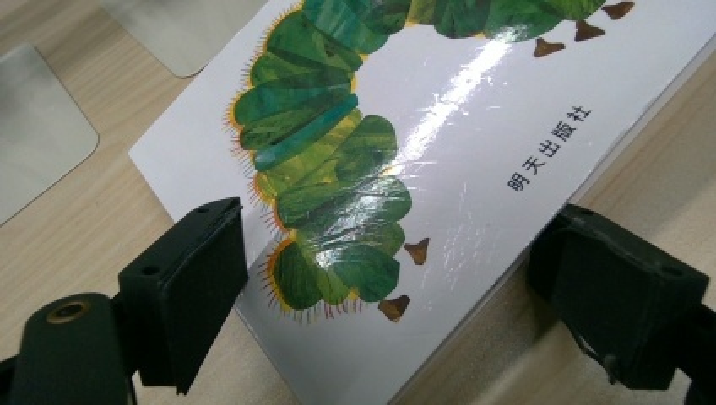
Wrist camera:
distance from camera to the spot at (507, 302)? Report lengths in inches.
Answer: around 4.0 inches
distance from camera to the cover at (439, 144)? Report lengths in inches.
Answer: around 3.4 inches
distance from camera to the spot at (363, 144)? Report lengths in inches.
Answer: around 3.7 inches
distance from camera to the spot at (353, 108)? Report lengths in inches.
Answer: around 3.9 inches
